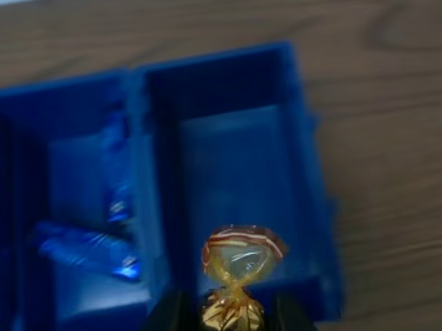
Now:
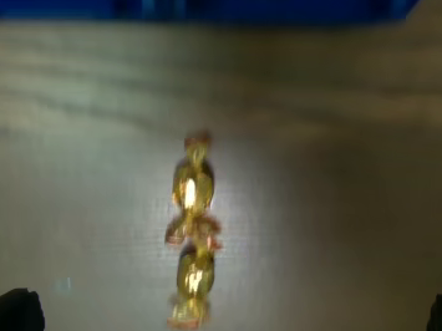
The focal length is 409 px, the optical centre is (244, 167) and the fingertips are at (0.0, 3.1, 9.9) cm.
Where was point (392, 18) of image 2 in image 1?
[332, 319]
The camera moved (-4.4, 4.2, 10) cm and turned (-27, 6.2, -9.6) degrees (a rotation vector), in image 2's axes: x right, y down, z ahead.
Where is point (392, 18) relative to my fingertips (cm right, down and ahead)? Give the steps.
Same point in image 1: (332, 319)
Lens distortion: small
Corrected for the turn = (332, 319) rotated by (27, -6.2, 9.6) degrees = (273, 127)
Disparity in x = 273 - 392 = -119 px
Pixels from centre = 273 - 244 = 29 px
Depth = (focal length · move right - pixels from centre · move ahead) / disparity = (409 · (-4.4) - 29 · 10) / (-119) = (-1799.6 - 290) / (-119) = -2089.6 / (-119) = 17.6 cm
Right of the camera = (x - centre x) · depth / focal length = (392 - 244) · 17.6 / 409 = 6.4 cm
Down from the camera = (y - centre y) · depth / focal length = (18 - 167) · 17.6 / 409 = -6.4 cm
Offset = (right, down, depth) - fingertips = (6.4, -6.4, 17.6) - (0.0, 3.1, 9.9) = (6.4, -9.5, 7.7) cm
Would the fingertips close on that exact spot? no
